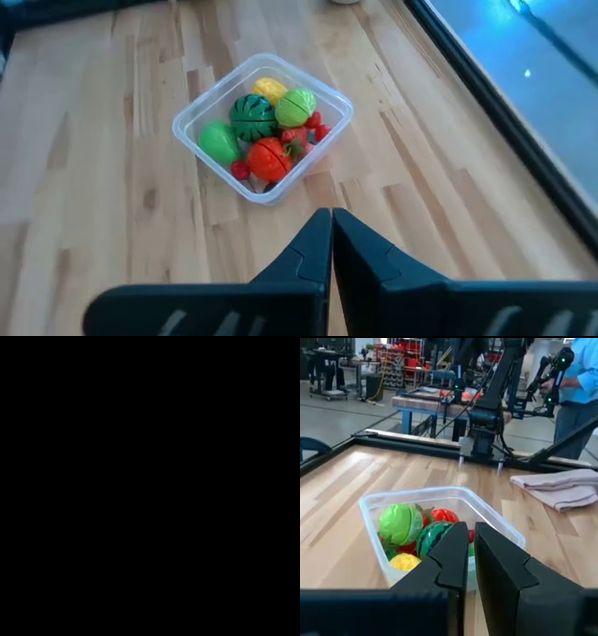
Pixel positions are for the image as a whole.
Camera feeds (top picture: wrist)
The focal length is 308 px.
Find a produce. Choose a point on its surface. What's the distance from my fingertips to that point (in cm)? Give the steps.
Where the fingertips would meet: pixel (333, 221), depth ≈ 10.9 cm
Produce: pixel (266, 131), depth ≈ 37.0 cm
Forward = object depth - fingertip depth = 37.0 - 10.9 = 26.1 cm
Right of the fingertips ≈ -5.5 cm
Down from the fingertips ≈ -6.5 cm
Distance = sqrt(forward^2 + right^2 + down^2) = sqrt(26.1^2 + (-5.5)^2 + (-6.5)^2) = 27.5 cm
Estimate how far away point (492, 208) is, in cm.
36.4
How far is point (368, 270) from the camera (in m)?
0.07
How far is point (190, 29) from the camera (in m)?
0.54
